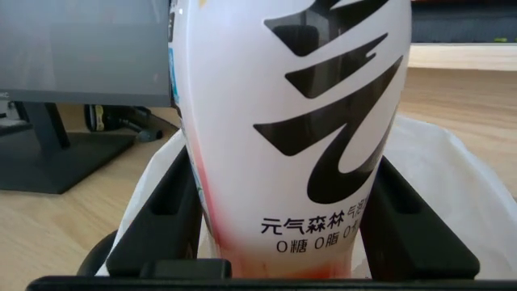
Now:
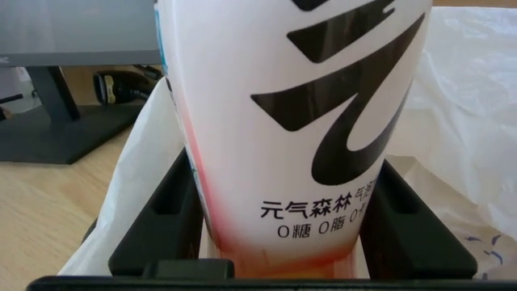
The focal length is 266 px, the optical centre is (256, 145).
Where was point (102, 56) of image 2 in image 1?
[99, 96]
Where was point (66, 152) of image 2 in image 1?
[57, 181]
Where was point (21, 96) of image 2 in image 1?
[4, 115]
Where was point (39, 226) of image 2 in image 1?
[33, 255]
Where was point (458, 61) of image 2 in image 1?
hidden
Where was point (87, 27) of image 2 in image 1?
[87, 71]
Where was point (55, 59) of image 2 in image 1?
[54, 96]
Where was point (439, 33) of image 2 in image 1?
hidden
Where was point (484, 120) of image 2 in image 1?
hidden
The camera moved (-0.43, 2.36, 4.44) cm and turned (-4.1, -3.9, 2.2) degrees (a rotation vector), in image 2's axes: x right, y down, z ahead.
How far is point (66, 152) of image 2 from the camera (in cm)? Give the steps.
Same point in image 1: (57, 181)
Lens distortion: small
Without the rotation = (57, 181) rotated by (4.1, 3.9, -2.2) degrees = (86, 167)
Disparity in x = 86 − 66 = 20 px
Pixels from centre = 86 − 256 = -170 px
Depth = (focal length × move right − pixels from centre × move ahead) / disparity = (266 × (-0.43) − (-170) × 4.44) / 20 = (-114.38 − (-754.8)) / 20 = 640.42 / 20 = 32.0 cm
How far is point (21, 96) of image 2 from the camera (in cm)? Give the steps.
Same point in image 1: (4, 115)
Lens distortion: small
Without the rotation = (4, 115) rotated by (4.1, 3.9, -2.2) degrees = (33, 107)
Disparity in x = 33 − 21 = 12 px
Pixels from centre = 33 − 256 = -223 px
Depth = (focal length × move right − pixels from centre × move ahead) / disparity = (266 × (-0.43) − (-223) × 4.44) / 12 = (-114.38 − (-990.12)) / 12 = 875.74 / 12 = 73.0 cm
